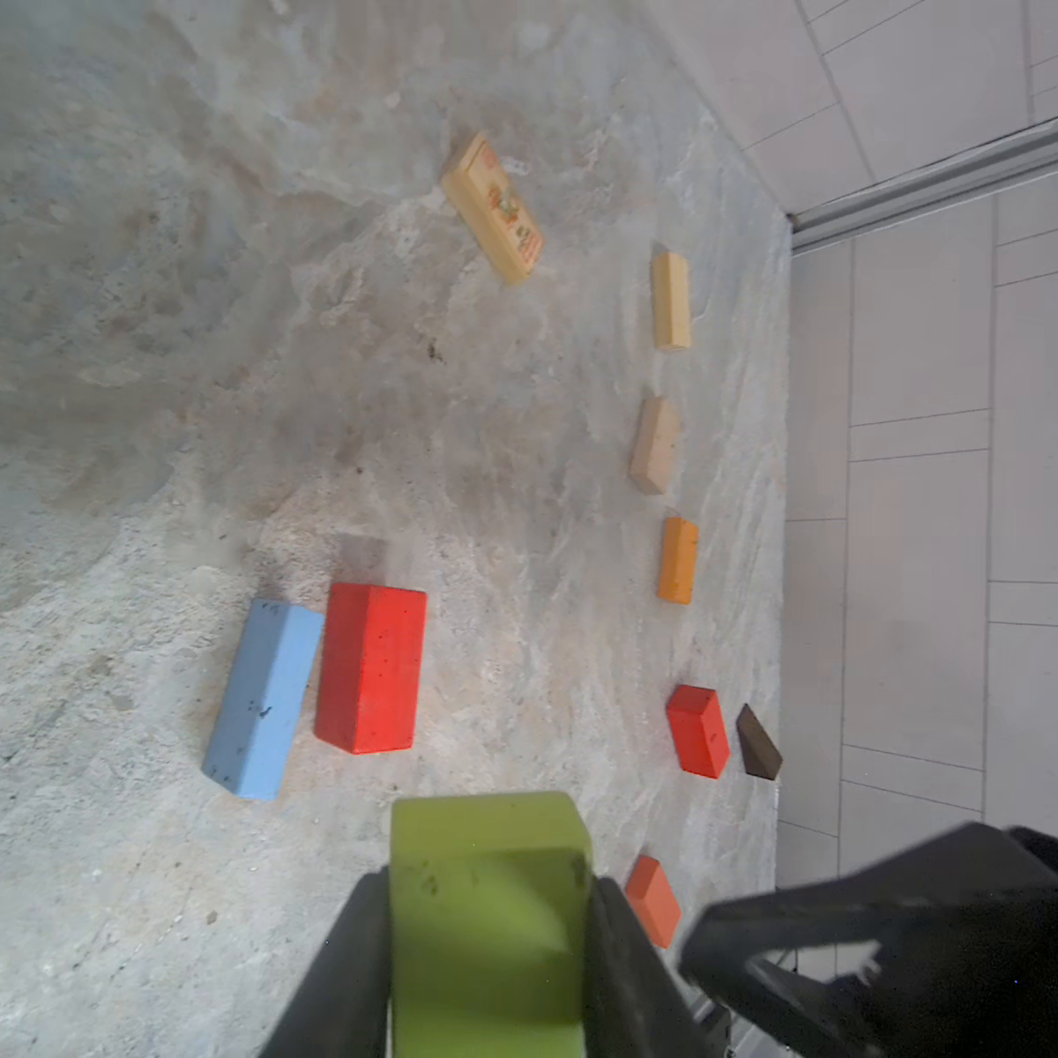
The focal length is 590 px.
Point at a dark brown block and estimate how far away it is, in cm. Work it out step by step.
Position in the image: (763, 758)
Edge pixels: (737, 720), (773, 779)
Apparent size = √((773 − 737)² + (779 − 720)²) = 69 px
Actual size ≈ 6.4 cm
Depth = focal length × actual size / apparent size = 590 × 6.4 / 69 = 54.7 cm
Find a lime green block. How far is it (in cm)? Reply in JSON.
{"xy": [487, 857], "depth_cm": 8.4}
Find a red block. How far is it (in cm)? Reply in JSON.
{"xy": [376, 619], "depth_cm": 22.7}
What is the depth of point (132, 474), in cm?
19.3
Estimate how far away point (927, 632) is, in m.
0.62
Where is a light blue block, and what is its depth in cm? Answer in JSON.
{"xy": [252, 740], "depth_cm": 19.4}
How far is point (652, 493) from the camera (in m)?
0.44
